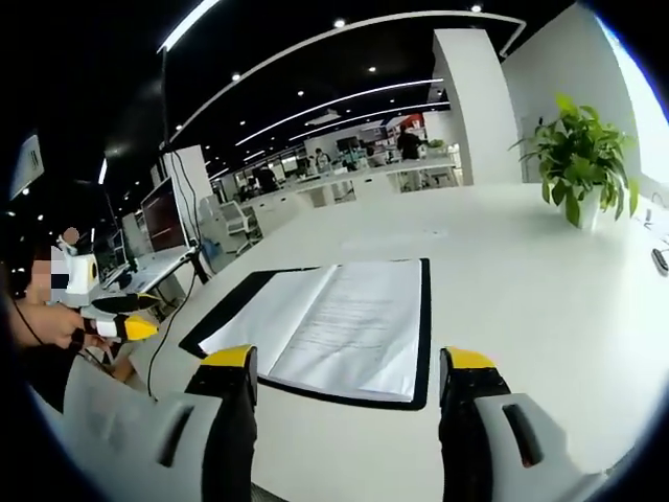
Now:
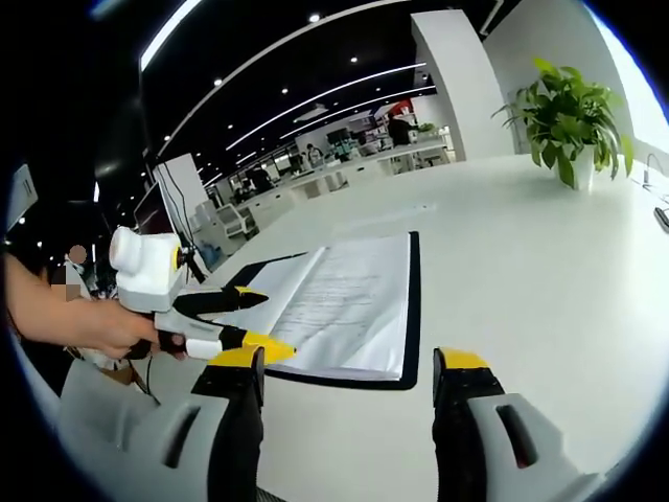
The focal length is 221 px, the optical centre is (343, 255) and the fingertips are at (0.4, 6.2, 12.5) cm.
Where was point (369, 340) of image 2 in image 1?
[385, 365]
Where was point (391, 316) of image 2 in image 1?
[405, 342]
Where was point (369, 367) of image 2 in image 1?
[385, 390]
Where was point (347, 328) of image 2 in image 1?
[363, 352]
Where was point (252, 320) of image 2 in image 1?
[263, 334]
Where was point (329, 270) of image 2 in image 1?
[342, 290]
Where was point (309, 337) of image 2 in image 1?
[326, 357]
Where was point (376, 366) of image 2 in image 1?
[392, 389]
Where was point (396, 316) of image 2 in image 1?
[409, 343]
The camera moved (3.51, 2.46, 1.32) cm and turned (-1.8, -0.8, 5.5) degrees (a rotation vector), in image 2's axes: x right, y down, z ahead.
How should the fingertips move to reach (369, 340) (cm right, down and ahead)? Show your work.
Match in image 1: (385, 365)
Lens distortion: too large to triangulate
Depth ~ 21.4 cm
Right of the camera ~ 2.7 cm
Down from the camera ~ 8.7 cm
Offset = (right, down, depth) - fingertips = (2.7, 8.7, 21.4) - (0.4, 6.2, 12.5) = (2.3, 2.5, 8.9) cm
Between the fingers? no
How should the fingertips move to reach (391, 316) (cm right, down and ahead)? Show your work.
Match in image 1: (405, 342)
Lens distortion: too large to triangulate
Depth ~ 23.7 cm
Right of the camera ~ 5.4 cm
Down from the camera ~ 6.8 cm
Offset = (right, down, depth) - fingertips = (5.4, 6.8, 23.7) - (0.4, 6.2, 12.5) = (5.0, 0.6, 11.2) cm
Between the fingers? no
